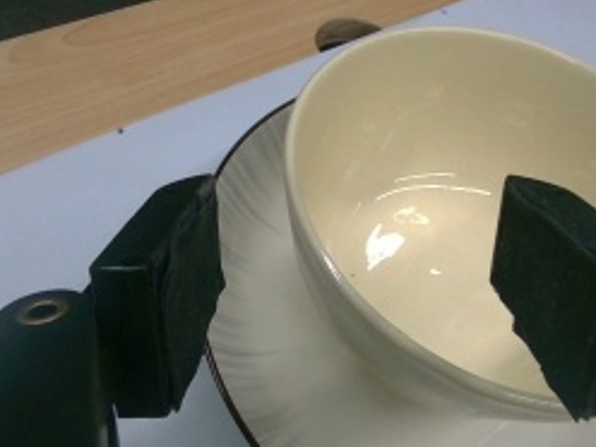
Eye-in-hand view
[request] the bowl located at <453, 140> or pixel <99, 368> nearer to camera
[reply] Pixel <99, 368>
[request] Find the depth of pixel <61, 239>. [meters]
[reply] Approx. 0.187 metres
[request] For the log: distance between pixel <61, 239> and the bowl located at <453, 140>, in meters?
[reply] Approx. 0.144 metres
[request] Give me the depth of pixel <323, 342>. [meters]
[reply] Approx. 0.169 metres
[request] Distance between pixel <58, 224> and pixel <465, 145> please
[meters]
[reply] Approx. 0.149 metres
